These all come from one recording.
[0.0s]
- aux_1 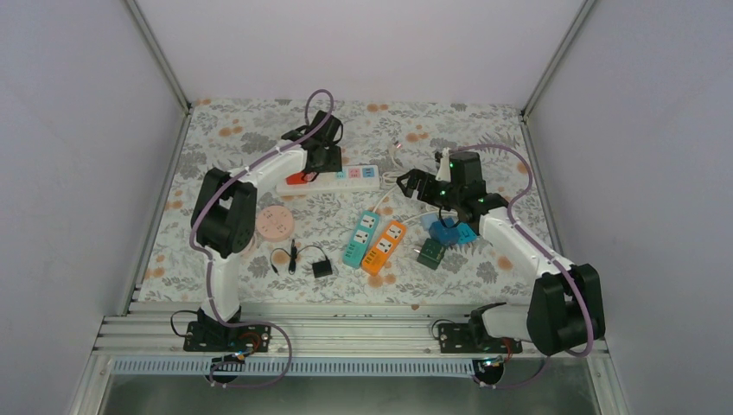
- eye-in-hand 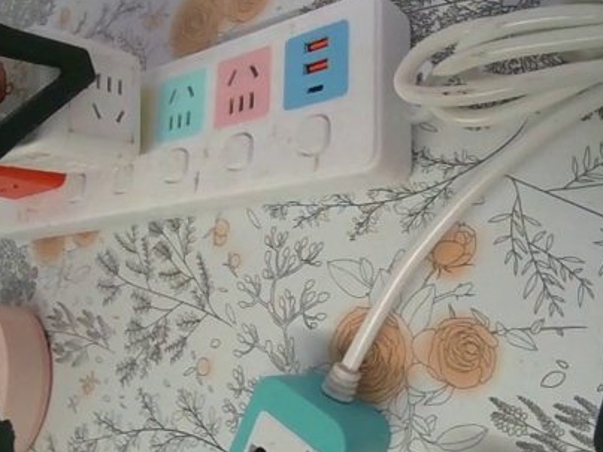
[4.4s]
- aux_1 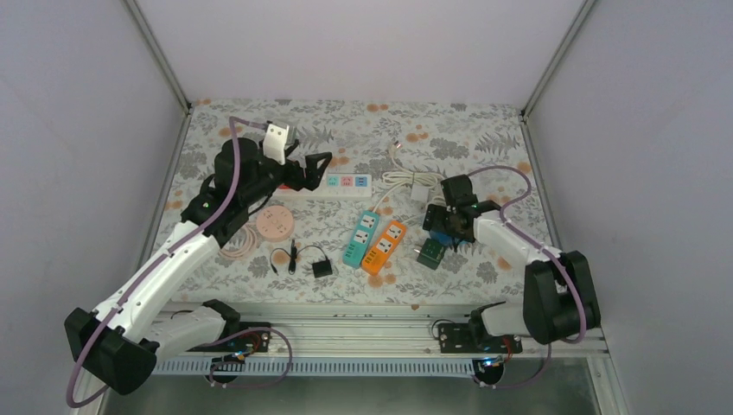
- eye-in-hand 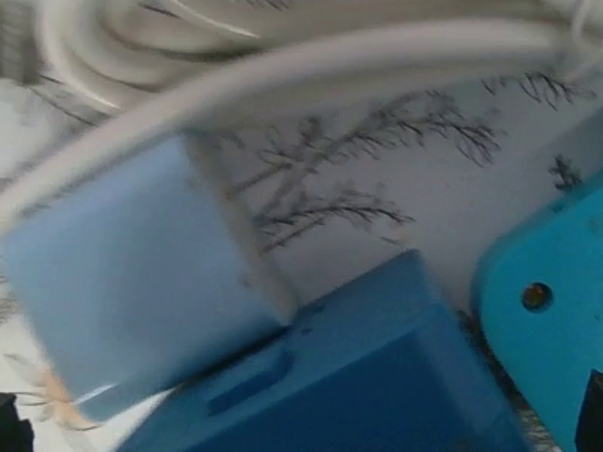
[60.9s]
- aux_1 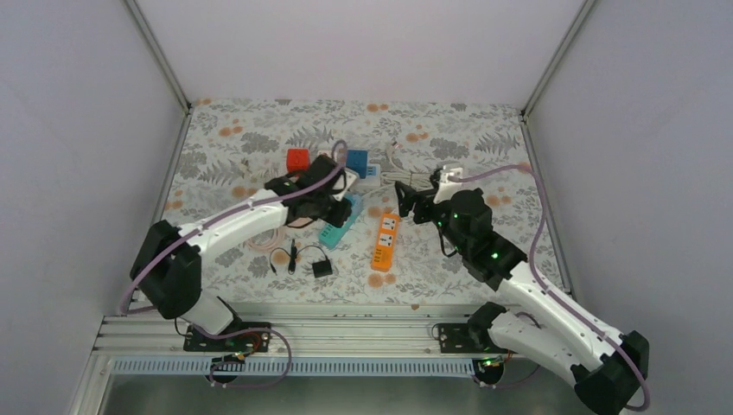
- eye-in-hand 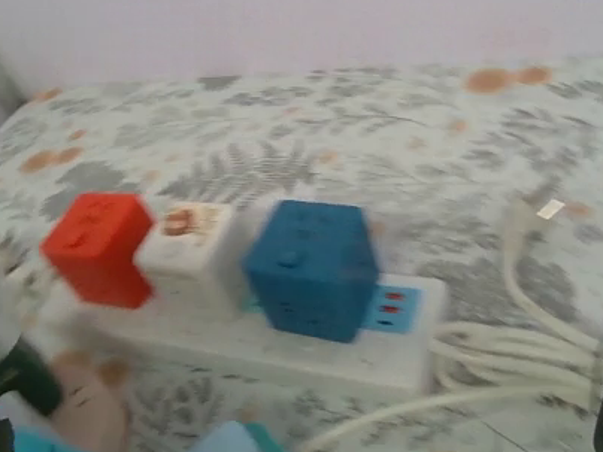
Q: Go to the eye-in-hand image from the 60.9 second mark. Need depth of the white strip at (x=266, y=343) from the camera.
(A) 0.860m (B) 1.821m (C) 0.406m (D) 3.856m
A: (C)
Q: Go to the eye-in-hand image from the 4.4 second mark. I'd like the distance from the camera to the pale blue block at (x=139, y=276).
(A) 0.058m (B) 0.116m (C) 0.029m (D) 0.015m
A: (B)
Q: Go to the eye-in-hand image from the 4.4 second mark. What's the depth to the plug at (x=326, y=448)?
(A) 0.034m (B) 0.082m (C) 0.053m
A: (B)
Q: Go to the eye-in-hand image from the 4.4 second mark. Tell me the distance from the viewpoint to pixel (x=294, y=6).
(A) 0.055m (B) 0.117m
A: (B)
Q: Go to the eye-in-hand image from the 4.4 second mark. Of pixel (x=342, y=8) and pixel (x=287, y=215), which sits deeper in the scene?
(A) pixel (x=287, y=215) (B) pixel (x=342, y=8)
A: (A)
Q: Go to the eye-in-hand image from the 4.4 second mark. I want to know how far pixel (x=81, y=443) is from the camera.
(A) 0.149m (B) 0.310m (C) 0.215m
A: (A)
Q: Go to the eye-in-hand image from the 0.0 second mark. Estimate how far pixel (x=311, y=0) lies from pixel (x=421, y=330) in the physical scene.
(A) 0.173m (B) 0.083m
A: (A)
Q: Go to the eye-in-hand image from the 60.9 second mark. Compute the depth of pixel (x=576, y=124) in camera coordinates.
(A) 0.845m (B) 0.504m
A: (B)
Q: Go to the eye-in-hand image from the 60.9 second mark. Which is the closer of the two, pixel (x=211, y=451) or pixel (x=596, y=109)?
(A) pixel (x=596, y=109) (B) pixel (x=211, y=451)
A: (B)
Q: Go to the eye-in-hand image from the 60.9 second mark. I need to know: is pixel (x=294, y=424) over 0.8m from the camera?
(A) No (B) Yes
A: (A)
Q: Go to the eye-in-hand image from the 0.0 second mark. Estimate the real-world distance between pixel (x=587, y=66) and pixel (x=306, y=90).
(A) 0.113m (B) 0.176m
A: (A)
